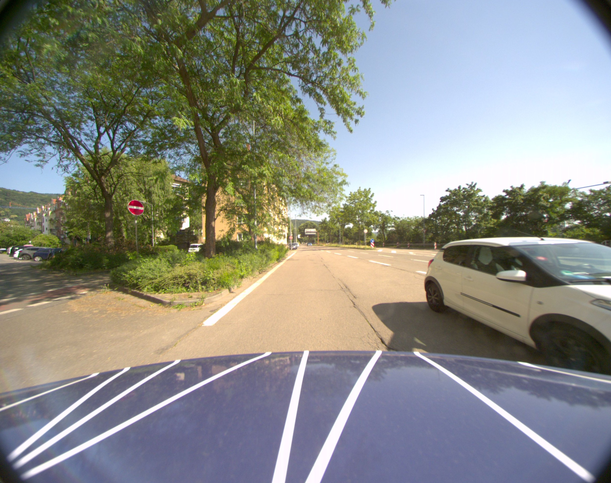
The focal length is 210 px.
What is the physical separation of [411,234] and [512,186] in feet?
92.0

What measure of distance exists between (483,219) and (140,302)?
41584mm

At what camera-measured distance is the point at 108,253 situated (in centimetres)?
1321

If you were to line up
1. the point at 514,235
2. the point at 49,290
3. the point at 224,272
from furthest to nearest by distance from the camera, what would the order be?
the point at 514,235, the point at 49,290, the point at 224,272

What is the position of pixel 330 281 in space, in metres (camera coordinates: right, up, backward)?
(0.98, -1.54, -8.97)

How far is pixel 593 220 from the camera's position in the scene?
1984cm

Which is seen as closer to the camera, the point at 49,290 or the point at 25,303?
the point at 25,303

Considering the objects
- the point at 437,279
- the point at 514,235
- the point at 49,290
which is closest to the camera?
the point at 437,279

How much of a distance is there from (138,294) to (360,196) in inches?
1433

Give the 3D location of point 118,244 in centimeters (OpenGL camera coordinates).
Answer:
(-1420, -5, -1617)

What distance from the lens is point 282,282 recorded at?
8.93m

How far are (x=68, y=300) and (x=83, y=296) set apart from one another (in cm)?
47

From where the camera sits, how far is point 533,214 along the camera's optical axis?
24192mm

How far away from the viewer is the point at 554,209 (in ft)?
73.5

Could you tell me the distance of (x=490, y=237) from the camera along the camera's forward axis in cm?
2963

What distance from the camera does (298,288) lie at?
7.73 metres

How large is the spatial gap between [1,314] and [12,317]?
0.66m

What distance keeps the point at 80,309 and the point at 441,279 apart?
8.59 meters

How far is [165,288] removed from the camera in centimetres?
590

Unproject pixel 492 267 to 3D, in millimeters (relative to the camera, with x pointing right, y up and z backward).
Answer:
(3635, -456, -4203)

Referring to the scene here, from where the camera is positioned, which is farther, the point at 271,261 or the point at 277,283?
the point at 271,261

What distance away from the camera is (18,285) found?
9.12 m
